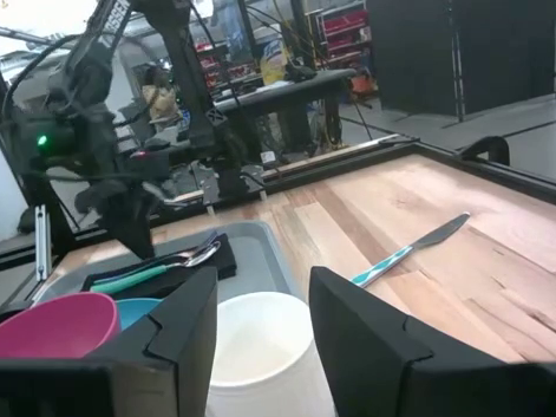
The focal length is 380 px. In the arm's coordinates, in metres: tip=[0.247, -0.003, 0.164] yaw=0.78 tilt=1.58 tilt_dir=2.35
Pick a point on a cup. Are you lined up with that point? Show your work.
Cup: at (255, 344)
Where the gripper would land if it went straight down: below the picture
Offset right in the picture: about -0.017 m
Offset up in the picture: about 0.098 m
Picture right, in the arm's axes = (cos(yaw), sin(yaw)) = (cos(0.78), sin(0.78)) = (0.711, 0.703)
Picture up, in the arm's axes = (-sin(yaw), cos(yaw)) = (-0.703, 0.711)
Move = offset right * picture right + offset up * picture up = -0.017 * (0.711, 0.703) + 0.098 * (-0.703, 0.711) = (-0.081, 0.058) m
Target = tip + move = (0.247, -0.003) + (-0.081, 0.058) = (0.166, 0.055) m
Length of the move = sqrt((-0.081)^2 + 0.058^2) = 0.100 m
Lined up (within 0.02 m)? 0.100 >= 0.02, so no
